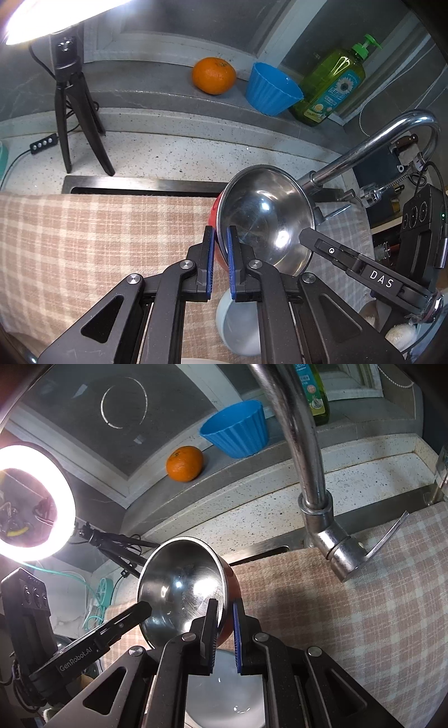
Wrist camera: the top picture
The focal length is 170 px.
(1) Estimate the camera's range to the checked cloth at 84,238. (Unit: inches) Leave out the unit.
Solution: 6.2
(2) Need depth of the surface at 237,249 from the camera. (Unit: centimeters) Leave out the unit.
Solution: 9.6
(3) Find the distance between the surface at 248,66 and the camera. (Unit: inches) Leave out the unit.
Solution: 12.2
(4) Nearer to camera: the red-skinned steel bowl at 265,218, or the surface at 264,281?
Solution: surface at 264,281
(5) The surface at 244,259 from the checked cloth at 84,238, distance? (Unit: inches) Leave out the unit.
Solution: 7.8
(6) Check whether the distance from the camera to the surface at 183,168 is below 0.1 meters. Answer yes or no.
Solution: No
